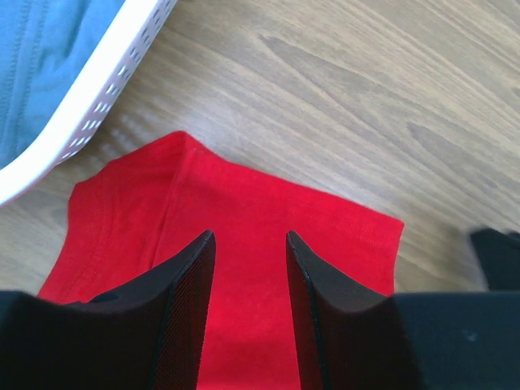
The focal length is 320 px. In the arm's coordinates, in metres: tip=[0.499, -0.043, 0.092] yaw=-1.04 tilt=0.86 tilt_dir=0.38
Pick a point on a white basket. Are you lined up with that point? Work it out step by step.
White basket: at (140, 19)
Spot straight below the gripper: (236, 223)
Offset right in the image: about -0.044 m
Offset up in the image: about 0.089 m
Image right, in the arm's axes = (cos(yaw), sin(yaw)) = (cos(-1.04), sin(-1.04)) = (0.506, -0.862)
Image up, in the arm's axes = (-sin(yaw), cos(yaw)) = (0.862, 0.506)
Move = offset right * image right + offset up * image up = -0.044 * (0.506, -0.862) + 0.089 * (0.862, 0.506) = (0.054, 0.083) m
Goal = tip + move = (0.499, -0.043) + (0.054, 0.083) = (0.553, 0.040) m
Length of the move = sqrt(0.054^2 + 0.083^2) = 0.099 m
Lined up (within 0.02 m)? 0.099 >= 0.02, so no
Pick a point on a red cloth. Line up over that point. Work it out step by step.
Red cloth: at (134, 214)
Spot straight below the gripper: (236, 223)
Offset right in the image: about -0.065 m
Offset up in the image: about 0.008 m
Image right, in the arm's axes = (cos(yaw), sin(yaw)) = (cos(-1.04), sin(-1.04)) = (0.506, -0.862)
Image up, in the arm's axes = (-sin(yaw), cos(yaw)) = (0.862, 0.506)
Move = offset right * image right + offset up * image up = -0.065 * (0.506, -0.862) + 0.008 * (0.862, 0.506) = (-0.026, 0.060) m
Goal = tip + move = (0.499, -0.043) + (-0.026, 0.060) = (0.473, 0.017) m
Length of the move = sqrt((-0.026)^2 + 0.060^2) = 0.065 m
Lined up before moving (within 0.02 m)? 0.065 >= 0.02, so no
